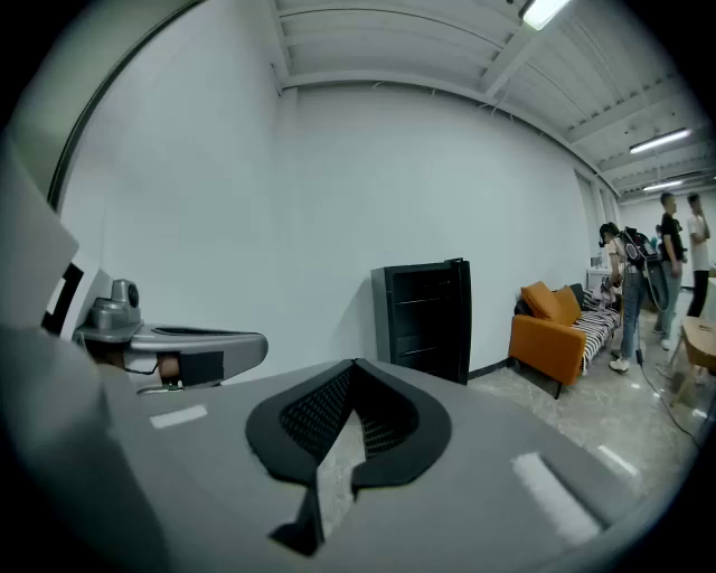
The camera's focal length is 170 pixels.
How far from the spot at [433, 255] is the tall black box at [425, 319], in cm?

roughly 44.5 centimeters

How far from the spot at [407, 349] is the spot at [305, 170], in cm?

roughly 140.8 centimeters

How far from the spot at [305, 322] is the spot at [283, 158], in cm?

roughly 118.6 centimeters

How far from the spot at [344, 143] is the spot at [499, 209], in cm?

roughly 136.3 centimeters

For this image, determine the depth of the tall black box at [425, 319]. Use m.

1.060 meters.

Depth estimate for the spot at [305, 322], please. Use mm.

Estimated at 1094 millimeters.

